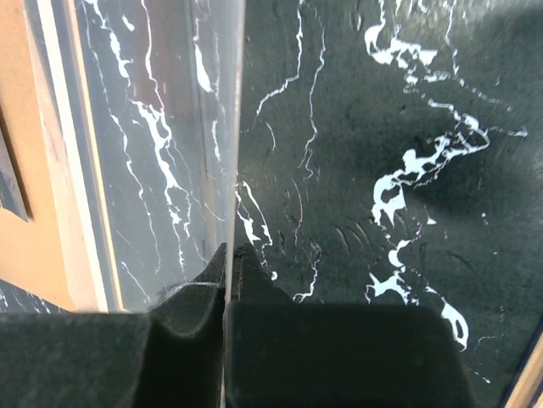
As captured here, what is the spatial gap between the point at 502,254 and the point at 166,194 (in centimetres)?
20.8

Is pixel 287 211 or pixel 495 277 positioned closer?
pixel 495 277

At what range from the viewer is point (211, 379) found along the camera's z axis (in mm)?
57

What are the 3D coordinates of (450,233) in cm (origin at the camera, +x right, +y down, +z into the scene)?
(8.5, 1.4, 17.8)

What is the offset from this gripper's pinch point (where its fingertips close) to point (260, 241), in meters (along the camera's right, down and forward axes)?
(0.007, 0.005, 0.091)

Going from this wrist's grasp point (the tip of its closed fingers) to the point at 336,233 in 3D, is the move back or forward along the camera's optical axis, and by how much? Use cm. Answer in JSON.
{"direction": "forward", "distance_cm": 6.0}

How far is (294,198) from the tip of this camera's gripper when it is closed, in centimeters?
7.5

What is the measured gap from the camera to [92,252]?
347 mm

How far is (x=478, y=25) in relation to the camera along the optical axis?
144mm

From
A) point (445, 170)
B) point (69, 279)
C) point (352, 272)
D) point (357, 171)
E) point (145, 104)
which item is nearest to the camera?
point (445, 170)

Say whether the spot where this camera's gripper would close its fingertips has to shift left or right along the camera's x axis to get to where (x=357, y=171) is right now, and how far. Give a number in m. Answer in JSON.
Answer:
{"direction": "right", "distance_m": 0.059}

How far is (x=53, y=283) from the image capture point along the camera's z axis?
416 mm

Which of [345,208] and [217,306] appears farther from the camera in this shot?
[345,208]

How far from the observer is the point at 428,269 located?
190 mm

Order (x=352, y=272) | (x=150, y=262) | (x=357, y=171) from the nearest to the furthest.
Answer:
(x=357, y=171), (x=352, y=272), (x=150, y=262)

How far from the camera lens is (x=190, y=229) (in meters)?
0.269

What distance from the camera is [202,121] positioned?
0.226m

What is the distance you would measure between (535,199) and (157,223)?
23.8 cm

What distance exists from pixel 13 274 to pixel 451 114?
0.544 meters

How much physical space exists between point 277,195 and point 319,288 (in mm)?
64

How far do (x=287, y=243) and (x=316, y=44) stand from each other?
0.114m

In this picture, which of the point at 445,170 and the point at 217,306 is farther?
the point at 445,170

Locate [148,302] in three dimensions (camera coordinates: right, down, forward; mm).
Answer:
(-113, 91, 333)

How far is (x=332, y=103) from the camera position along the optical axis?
0.601 ft

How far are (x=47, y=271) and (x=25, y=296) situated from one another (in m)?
0.122

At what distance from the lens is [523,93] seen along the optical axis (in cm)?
14.5

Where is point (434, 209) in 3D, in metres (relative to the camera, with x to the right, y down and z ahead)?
(0.077, 0.003, 0.178)
